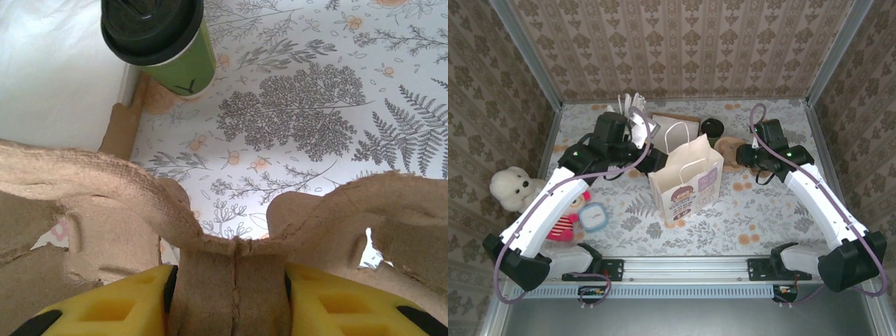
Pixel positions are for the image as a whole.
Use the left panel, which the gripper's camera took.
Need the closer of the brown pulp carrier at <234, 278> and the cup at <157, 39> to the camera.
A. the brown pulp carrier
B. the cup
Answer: A
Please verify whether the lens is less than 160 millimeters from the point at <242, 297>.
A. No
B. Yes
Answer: B
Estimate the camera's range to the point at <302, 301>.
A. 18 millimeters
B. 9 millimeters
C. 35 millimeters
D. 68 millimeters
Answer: D
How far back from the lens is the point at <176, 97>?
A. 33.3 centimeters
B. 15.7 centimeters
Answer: A
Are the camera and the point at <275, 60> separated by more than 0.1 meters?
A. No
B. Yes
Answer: B
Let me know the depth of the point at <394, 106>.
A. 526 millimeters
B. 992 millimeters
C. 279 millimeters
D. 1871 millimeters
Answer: C
